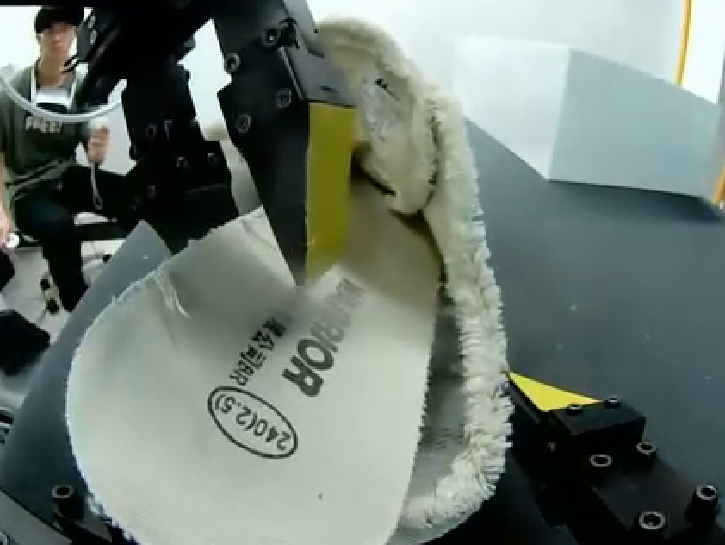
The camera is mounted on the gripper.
how far between pixel (412, 26) and pixel (526, 409)
Give it in centimeters. Round it.
152
Need the closer of pixel (610, 137) and pixel (670, 407) to the camera.
pixel (670, 407)
For this photo, is pixel (526, 409) or pixel (412, 26) closer to the camera?
pixel (526, 409)
distance camera pixel (601, 93)
Give it in centimeters. Round it.
28
